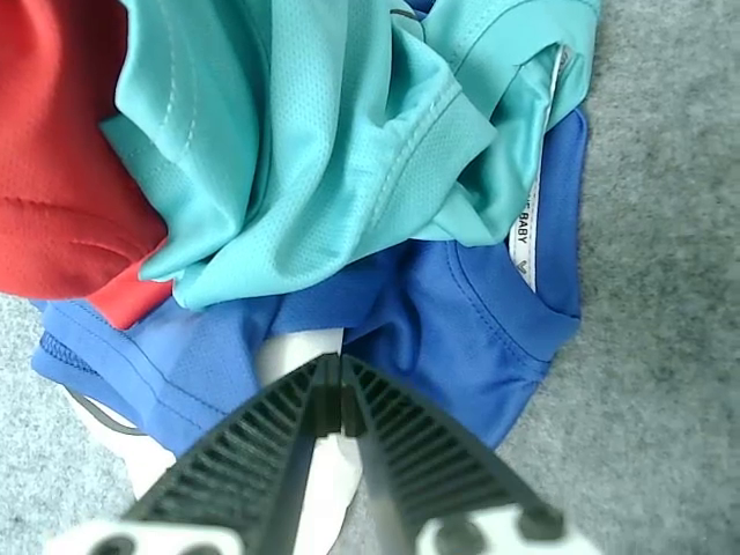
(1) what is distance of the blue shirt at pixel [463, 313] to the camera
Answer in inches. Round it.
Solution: 9
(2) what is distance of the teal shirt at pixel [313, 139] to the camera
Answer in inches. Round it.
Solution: 5
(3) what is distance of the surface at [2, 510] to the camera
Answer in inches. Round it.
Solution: 11
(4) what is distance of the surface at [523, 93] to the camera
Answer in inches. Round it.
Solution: 8
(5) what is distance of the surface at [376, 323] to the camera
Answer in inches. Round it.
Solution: 8
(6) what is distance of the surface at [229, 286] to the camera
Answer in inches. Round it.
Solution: 6
